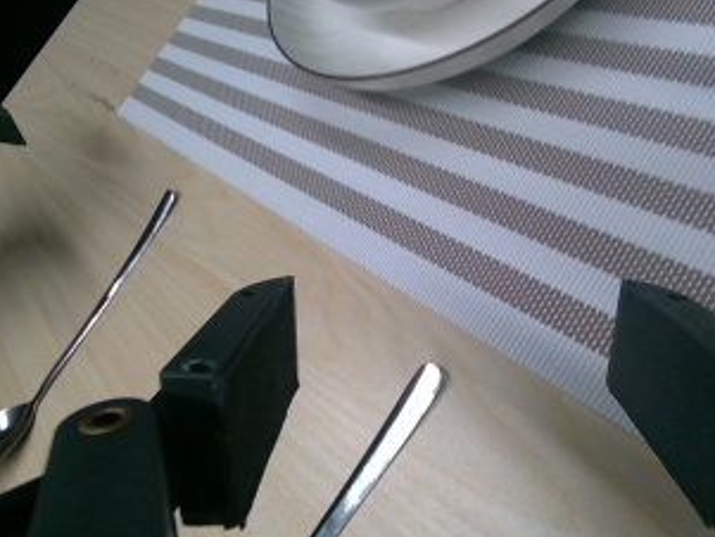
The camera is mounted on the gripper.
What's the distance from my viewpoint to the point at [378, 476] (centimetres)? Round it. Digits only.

16

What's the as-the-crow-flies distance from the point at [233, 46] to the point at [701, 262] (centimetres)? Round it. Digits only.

28

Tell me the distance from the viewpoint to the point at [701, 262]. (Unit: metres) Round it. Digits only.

0.13

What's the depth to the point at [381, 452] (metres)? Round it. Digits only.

0.17

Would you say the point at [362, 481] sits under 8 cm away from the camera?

No.

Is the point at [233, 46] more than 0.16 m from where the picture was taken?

Yes.

